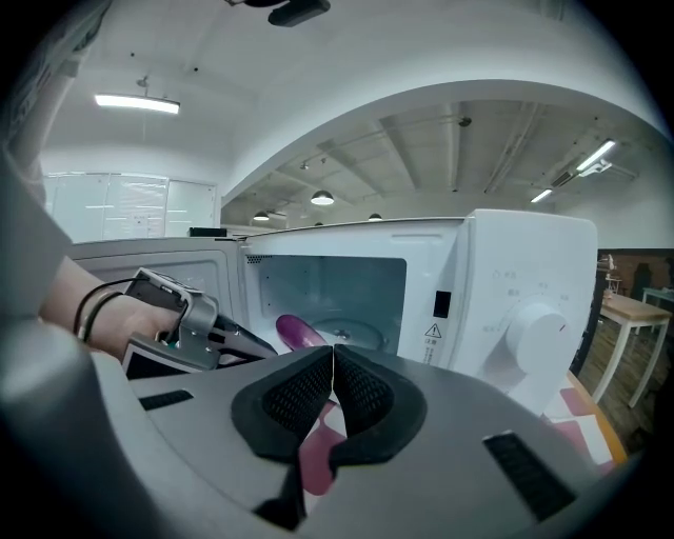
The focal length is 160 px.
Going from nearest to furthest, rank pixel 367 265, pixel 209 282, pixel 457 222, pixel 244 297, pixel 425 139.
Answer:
pixel 457 222, pixel 209 282, pixel 244 297, pixel 367 265, pixel 425 139

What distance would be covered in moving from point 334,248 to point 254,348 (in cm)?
14.6

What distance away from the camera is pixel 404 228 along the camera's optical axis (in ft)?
0.410

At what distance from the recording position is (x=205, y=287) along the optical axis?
0.229m

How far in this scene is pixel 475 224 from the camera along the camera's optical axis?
0.073 metres

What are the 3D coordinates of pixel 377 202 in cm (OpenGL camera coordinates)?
(151.2, 232.0, -550.7)

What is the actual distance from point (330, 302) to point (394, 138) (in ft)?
13.153

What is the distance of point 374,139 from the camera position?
287.9cm

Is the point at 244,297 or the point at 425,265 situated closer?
the point at 425,265

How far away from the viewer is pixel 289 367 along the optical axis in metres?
0.073

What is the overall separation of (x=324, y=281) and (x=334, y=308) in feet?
0.288

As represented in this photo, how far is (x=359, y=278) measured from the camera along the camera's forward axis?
426mm

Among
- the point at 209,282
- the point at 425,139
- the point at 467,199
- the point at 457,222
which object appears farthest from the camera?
the point at 467,199

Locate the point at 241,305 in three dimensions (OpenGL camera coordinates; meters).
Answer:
(-0.185, -0.079, -0.279)

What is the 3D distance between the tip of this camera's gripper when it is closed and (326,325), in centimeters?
27.4

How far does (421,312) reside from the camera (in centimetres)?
12.0

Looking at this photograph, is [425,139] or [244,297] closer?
[244,297]

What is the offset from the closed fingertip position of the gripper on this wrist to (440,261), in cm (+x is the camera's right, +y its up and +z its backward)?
(8.8, 5.6, -0.4)

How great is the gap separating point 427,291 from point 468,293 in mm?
38

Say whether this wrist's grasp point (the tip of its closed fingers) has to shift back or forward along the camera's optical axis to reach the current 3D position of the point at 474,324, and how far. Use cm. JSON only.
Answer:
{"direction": "back", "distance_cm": 3.1}

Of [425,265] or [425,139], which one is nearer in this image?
[425,265]

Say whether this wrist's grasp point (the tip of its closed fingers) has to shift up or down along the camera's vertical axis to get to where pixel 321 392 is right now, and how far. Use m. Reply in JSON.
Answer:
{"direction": "down", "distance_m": 0.028}

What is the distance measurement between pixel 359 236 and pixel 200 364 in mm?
172

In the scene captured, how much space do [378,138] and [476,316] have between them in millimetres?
4006

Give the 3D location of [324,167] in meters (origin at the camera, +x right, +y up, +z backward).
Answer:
(-0.301, 2.570, -3.777)

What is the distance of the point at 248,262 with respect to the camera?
0.281 meters

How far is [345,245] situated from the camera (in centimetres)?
15.7
